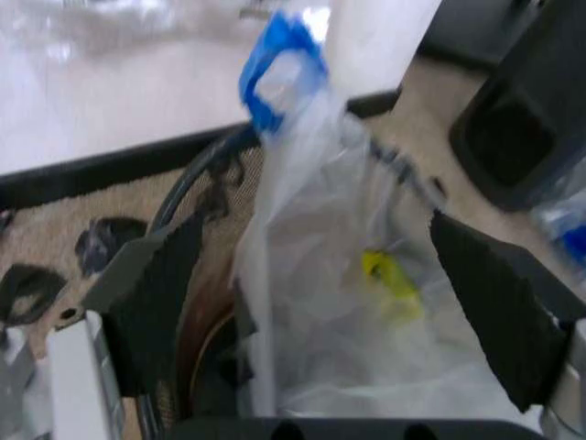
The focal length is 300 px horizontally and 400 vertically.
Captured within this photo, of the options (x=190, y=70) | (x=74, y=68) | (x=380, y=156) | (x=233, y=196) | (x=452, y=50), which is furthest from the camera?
(x=452, y=50)

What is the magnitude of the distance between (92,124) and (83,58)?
3.01 inches

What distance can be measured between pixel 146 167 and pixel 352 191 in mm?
344

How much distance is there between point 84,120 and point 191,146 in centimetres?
14.7

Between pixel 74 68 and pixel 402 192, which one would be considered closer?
pixel 402 192

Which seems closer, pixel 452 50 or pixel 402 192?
pixel 402 192

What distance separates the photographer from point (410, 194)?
252 millimetres

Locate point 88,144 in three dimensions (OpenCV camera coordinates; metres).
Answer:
(-0.269, -0.077, 0.389)

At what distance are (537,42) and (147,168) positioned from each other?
0.731m

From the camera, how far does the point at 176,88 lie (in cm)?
40.0

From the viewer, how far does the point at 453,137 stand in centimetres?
75.2

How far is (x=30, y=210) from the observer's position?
1.306 ft

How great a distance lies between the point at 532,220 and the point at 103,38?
0.873 metres

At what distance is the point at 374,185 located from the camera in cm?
25.8

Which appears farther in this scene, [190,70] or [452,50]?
[452,50]

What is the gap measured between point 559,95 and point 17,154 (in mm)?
853

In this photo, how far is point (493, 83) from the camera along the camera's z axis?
2.158ft

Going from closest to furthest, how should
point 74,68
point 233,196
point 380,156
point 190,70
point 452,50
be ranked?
point 380,156 < point 74,68 < point 190,70 < point 233,196 < point 452,50

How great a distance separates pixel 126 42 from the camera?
327 mm

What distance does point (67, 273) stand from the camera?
1.259 ft

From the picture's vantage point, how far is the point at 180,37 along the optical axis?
353 mm

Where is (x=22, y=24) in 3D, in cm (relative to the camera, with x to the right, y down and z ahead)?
(-23.4, -12.9, 25.6)

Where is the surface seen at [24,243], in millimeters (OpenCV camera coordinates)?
(-346, 21, 381)
